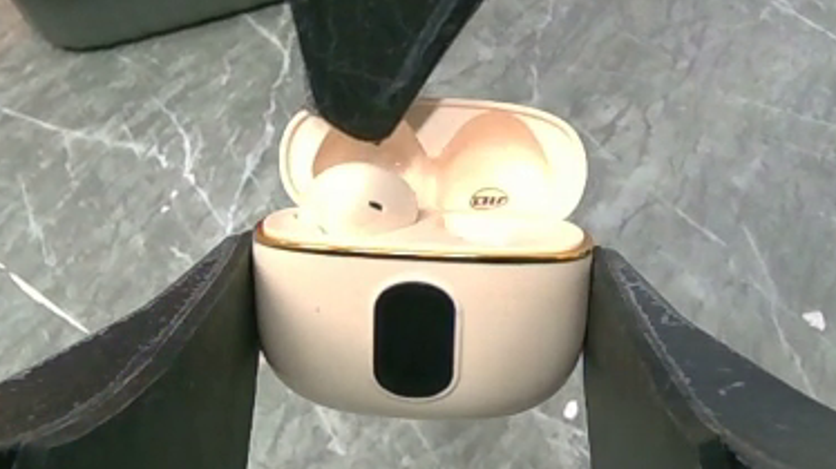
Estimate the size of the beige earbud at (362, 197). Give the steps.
Physical span ≈ 1.7 cm
Opposite edges: (302, 210), (411, 188)
Apparent span = √((411 − 302)² + (210 − 188)²) = 111 px
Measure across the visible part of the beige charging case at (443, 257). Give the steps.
Physical span ≈ 5.1 cm
Opposite edges: (253, 257), (591, 257)
Apparent span = 591 − 253 = 338 px
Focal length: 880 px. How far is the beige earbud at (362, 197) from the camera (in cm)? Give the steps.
Depth = focal length × physical span ÷ apparent span = 880 × 1.7 ÷ 111 = 13.5 cm
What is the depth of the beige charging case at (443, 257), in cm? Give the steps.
Depth = focal length × physical span ÷ apparent span = 880 × 5.1 ÷ 338 = 13.3 cm
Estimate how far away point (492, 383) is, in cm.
13.3
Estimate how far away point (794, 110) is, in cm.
44.1
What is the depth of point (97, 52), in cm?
54.0
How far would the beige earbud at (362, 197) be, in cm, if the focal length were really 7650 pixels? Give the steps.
Depth = focal length × physical span ÷ apparent span = 7650 × 1.7 ÷ 111 = 117.2 cm
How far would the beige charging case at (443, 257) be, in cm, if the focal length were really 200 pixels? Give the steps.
Depth = focal length × physical span ÷ apparent span = 200 × 5.1 ÷ 338 = 3.0 cm
